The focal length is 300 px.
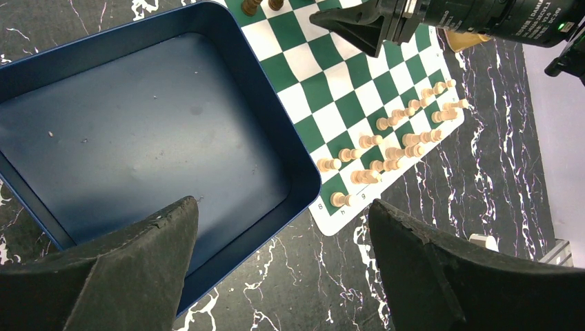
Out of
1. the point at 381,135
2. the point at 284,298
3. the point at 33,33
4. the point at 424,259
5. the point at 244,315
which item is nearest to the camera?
the point at 424,259

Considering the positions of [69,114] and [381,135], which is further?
[381,135]

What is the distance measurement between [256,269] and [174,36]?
0.229 meters

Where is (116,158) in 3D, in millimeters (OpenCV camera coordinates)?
(-136, -8, 236)

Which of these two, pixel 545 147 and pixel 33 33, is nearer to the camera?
pixel 33 33

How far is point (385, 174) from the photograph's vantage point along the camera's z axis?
1.269ft

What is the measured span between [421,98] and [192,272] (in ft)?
1.249

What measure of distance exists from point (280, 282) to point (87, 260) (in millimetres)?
256

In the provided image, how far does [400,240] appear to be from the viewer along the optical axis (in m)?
0.107

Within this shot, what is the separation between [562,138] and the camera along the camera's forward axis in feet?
1.993

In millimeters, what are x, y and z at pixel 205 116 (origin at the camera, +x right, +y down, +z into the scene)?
(-75, -47, 273)

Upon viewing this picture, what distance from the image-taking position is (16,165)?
205 millimetres

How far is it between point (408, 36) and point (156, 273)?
0.273 meters

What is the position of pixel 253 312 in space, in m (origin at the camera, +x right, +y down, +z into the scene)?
(-0.033, 0.139, 0.288)

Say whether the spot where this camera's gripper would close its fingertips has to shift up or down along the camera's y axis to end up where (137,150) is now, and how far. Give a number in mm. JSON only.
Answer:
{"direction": "up", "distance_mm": 32}

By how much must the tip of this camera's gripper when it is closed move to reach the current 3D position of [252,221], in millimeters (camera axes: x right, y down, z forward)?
(-31, 34, 142)

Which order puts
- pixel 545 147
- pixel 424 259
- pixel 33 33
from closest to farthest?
pixel 424 259
pixel 33 33
pixel 545 147

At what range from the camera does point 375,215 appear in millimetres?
135

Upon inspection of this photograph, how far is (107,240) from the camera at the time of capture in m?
0.089

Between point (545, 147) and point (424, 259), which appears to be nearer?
point (424, 259)

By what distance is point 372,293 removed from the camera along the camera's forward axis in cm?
36.6

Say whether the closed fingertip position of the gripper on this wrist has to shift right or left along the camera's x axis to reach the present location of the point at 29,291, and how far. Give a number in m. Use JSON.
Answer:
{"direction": "left", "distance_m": 0.042}

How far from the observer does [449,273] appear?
0.075 meters

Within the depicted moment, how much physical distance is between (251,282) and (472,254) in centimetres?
24.4

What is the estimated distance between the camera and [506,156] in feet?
1.797

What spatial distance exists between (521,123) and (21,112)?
75.8 cm

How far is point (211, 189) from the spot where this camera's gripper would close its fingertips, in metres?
0.140
